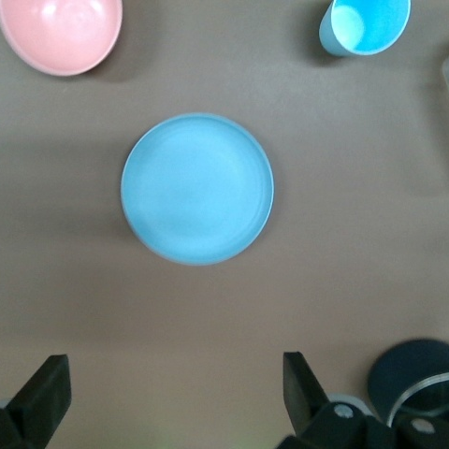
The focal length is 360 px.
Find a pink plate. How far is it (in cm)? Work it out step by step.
Location: (63, 37)
Edge pixels: (6, 37), (116, 37)
Span in pixels = 116 - 6 = 110 px
Real span ~ 12.4 cm
Distance = focal length * real span / span in pixels = 360 * 12.4 / 110 = 40.6 cm
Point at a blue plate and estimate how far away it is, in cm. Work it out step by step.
Location: (197, 184)
Edge pixels: (122, 189), (273, 189)
Span in pixels = 273 - 122 = 151 px
Real span ~ 20.3 cm
Distance = focal length * real span / span in pixels = 360 * 20.3 / 151 = 48.4 cm
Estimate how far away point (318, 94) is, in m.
0.453
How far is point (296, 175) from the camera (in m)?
0.484
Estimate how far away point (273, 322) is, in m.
0.548
